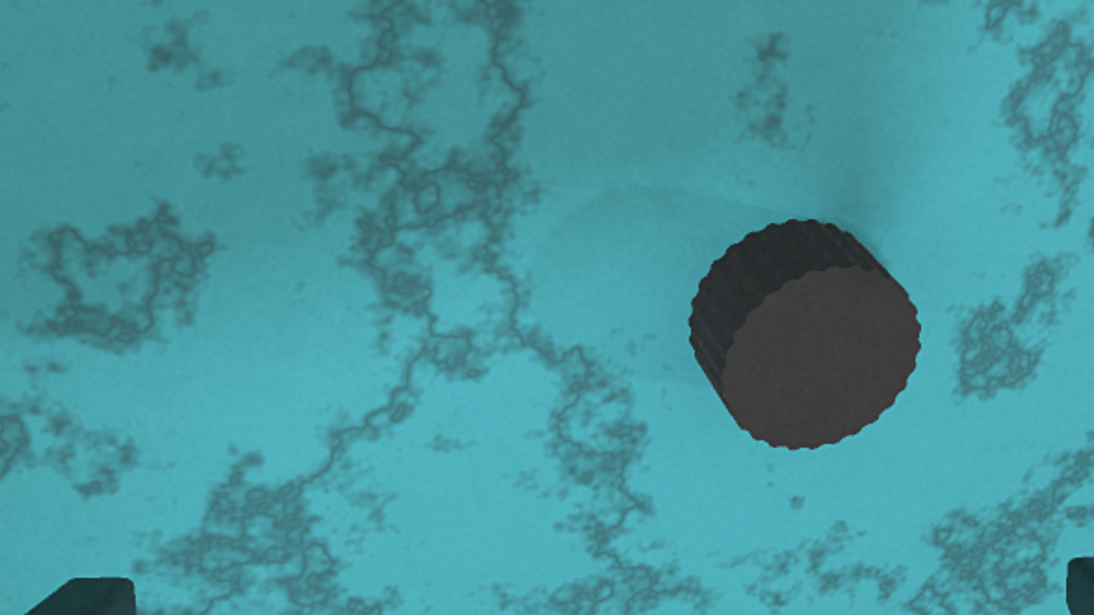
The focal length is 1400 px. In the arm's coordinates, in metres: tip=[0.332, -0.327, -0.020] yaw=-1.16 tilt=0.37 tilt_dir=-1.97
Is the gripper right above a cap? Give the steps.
Cap: pixel (803, 335)
Spot straight below the gripper: (464, 254)
Gap right in the image ~ 0.049 m
Gap up in the image ~ -0.014 m
Image right, in the arm's axes = (cos(yaw), sin(yaw)) = (cos(-1.16), sin(-1.16)) = (0.399, -0.917)
Image up, in the arm's axes = (-sin(yaw), cos(yaw)) = (0.917, 0.399)
Move = gap right * image right + gap up * image up = 0.049 * (0.399, -0.917) + (-0.014) * (0.917, 0.399) = (0.007, -0.051) m
New position = tip + move = (0.332, -0.327) + (0.007, -0.051) = (0.339, -0.378) m
Length of the move = sqrt(0.007**2 + (-0.051)**2) = 0.051 m
Lined up (within 0.02 m)? 0.051 >= 0.02, so no
